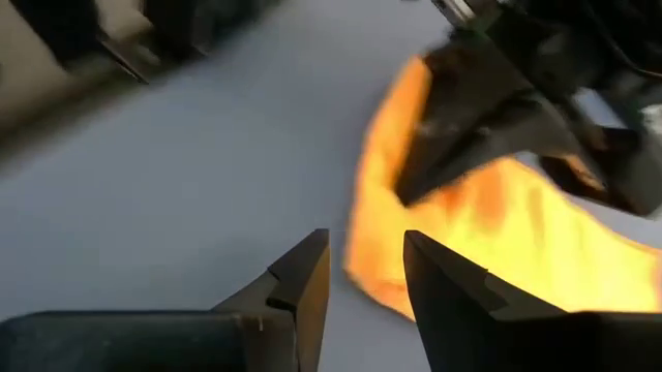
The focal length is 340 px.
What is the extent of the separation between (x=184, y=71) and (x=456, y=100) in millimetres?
126

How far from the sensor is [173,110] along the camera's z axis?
5.27 inches

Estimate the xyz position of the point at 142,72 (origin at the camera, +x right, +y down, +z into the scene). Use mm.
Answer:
(-75, -46, 132)

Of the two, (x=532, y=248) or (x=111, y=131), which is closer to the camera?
(x=111, y=131)

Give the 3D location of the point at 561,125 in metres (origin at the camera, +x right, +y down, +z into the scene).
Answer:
(0.108, -0.029, 0.157)

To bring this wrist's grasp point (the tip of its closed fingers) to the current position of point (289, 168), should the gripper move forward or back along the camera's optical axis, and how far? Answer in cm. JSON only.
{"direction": "forward", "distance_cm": 4.5}

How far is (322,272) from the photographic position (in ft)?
0.274

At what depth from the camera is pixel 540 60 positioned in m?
0.150

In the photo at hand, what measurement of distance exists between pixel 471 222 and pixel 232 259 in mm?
145

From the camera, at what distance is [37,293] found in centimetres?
9.0

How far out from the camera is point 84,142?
11.1 cm

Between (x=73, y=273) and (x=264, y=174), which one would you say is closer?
(x=73, y=273)

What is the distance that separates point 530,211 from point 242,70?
20.9cm

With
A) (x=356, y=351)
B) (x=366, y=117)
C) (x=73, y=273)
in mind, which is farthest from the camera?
(x=366, y=117)

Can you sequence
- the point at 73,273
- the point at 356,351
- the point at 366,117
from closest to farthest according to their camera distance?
the point at 73,273, the point at 356,351, the point at 366,117

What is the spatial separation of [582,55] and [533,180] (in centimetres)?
12.0

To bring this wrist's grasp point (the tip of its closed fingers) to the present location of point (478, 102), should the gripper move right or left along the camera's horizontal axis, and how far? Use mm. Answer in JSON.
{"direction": "right", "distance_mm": 60}

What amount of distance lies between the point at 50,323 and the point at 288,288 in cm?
3.8

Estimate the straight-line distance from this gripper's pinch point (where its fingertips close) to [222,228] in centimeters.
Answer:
5.4

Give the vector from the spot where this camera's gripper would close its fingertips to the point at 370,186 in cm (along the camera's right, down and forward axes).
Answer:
(0.9, -1.9, 5.6)

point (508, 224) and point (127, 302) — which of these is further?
point (508, 224)

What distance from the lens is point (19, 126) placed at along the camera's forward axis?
0.103 metres

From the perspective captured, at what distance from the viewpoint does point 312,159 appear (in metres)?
0.164

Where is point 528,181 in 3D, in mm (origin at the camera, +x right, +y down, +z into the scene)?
(143, -4, 243)

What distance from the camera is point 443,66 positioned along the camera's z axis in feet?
0.550

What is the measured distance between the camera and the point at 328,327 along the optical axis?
13.3cm

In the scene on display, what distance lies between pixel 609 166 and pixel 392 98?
0.115 metres
